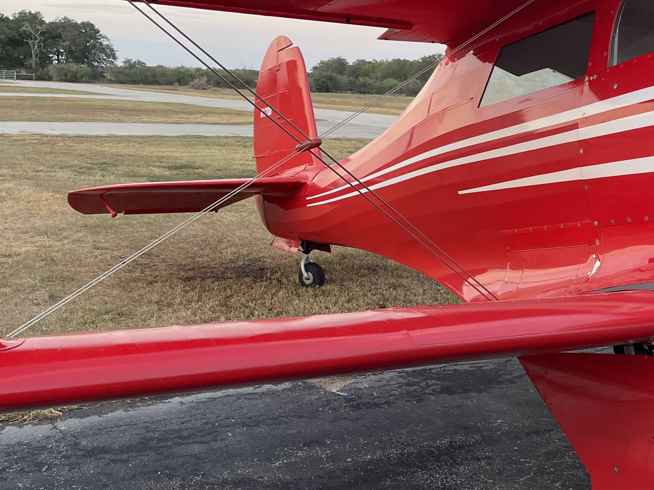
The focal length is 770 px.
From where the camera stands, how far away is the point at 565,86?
11.3 ft

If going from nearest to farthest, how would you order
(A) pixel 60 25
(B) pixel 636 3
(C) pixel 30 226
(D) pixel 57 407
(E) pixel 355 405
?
(D) pixel 57 407 → (B) pixel 636 3 → (E) pixel 355 405 → (C) pixel 30 226 → (A) pixel 60 25

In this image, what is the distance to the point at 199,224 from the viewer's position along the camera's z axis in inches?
403

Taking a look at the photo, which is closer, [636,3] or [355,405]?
[636,3]

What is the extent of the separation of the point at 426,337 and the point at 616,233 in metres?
1.46

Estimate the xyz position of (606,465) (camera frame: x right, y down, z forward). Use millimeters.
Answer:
(982, 773, 2677)

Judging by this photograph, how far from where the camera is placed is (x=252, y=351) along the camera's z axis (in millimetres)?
2101

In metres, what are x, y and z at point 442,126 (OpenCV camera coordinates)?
(0.67, -0.69, 4.38)

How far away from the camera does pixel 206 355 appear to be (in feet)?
6.76

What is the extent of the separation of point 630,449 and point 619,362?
293 millimetres

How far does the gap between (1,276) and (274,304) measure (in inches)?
96.6

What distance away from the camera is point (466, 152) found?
13.6ft

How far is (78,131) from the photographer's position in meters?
23.7

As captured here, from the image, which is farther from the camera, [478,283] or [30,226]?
[30,226]

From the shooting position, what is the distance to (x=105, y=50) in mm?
81260

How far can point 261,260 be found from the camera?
8205 mm

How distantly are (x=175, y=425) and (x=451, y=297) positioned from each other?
11.4ft

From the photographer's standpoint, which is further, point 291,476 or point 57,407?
point 291,476

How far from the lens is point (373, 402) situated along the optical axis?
14.8ft

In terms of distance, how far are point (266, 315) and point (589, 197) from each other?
307 cm

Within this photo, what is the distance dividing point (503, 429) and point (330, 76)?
4390 centimetres

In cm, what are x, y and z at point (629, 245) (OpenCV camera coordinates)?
(130, 1, 318)

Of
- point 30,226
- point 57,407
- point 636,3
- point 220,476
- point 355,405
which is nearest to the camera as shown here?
point 57,407
